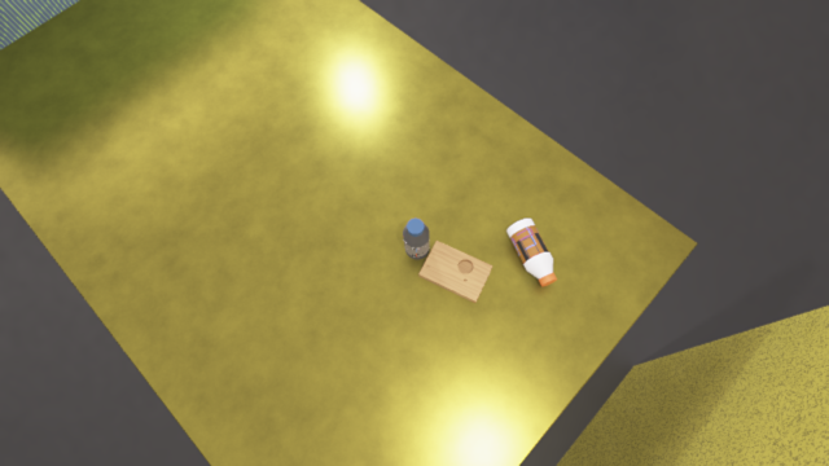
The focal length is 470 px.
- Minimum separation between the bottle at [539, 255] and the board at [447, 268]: 2.1 inches
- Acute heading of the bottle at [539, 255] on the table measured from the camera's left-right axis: 69°
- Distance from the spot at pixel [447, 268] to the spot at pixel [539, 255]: 6.8 inches
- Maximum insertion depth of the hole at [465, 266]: 0.5 inches
